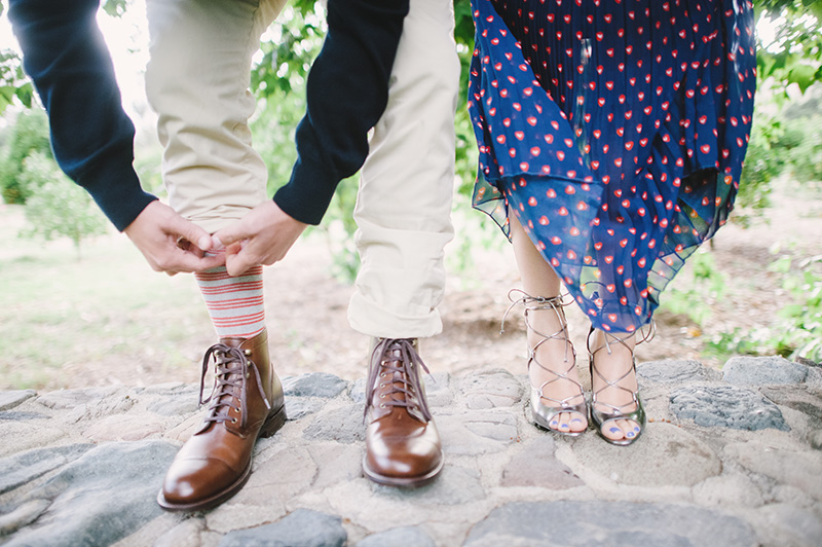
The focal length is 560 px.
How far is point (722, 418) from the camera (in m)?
0.896
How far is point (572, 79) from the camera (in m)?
0.891
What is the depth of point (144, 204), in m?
0.794
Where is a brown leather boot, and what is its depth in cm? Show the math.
Location: (227, 426)
Edges: (188, 510), (266, 333)
Apparent size = √((266 - 188)² + (510 - 333)²) = 193 px
Real size ≈ 27.6 cm
Distance from the camera = focal length · real size / apparent size = 560 · 27.6 / 193 = 80.1 cm
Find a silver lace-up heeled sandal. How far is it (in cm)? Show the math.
Location: (569, 362)
Edges: (536, 296), (565, 435)
Apparent size = √((565 - 536)² + (435 - 296)²) = 142 px
Real size ≈ 22.9 cm
Distance from the camera = focal length · real size / apparent size = 560 · 22.9 / 142 = 90.3 cm
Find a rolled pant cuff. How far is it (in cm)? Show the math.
Location: (390, 321)
Edges: (348, 314), (442, 330)
Apparent size = √((442 - 348)² + (330 - 314)²) = 95 px
Real size ≈ 13.6 cm
Distance from the camera = focal length · real size / apparent size = 560 · 13.6 / 95 = 80.2 cm
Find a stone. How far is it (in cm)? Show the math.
Location: (651, 458)
Edges: (573, 452), (720, 461)
Apparent size = √((720 - 573)² + (461 - 452)²) = 147 px
Real size ≈ 20.7 cm
Distance from the camera = focal length · real size / apparent size = 560 · 20.7 / 147 = 78.9 cm
